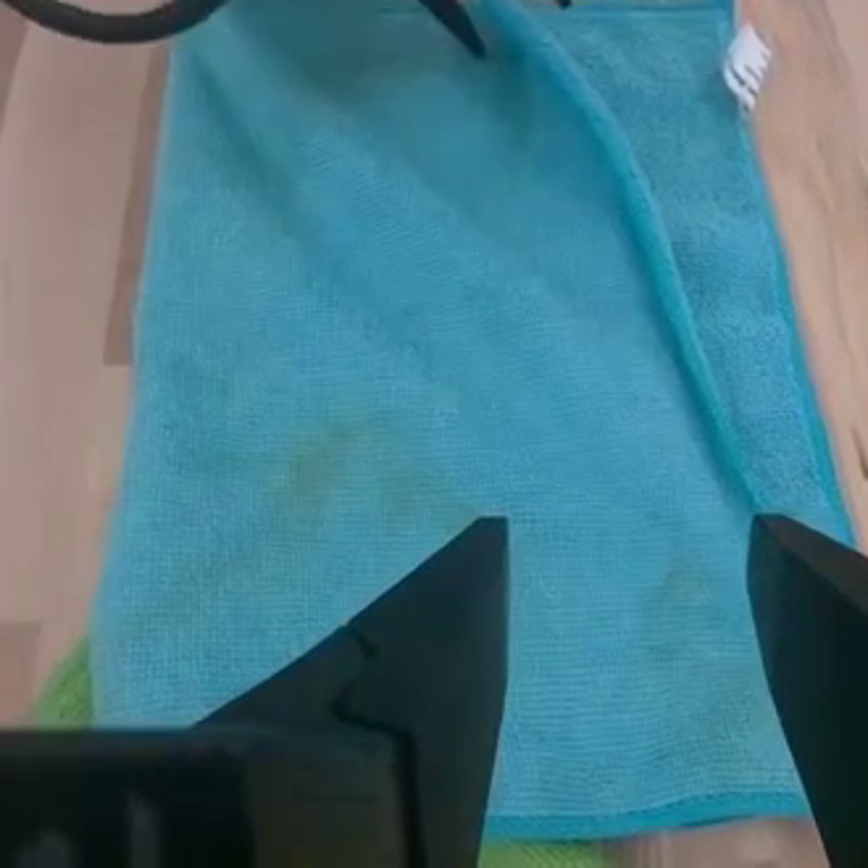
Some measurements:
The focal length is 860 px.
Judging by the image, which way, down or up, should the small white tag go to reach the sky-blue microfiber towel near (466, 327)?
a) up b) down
b
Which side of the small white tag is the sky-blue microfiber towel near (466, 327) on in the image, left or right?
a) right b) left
b
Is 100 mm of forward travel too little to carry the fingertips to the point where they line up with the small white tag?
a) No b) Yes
b
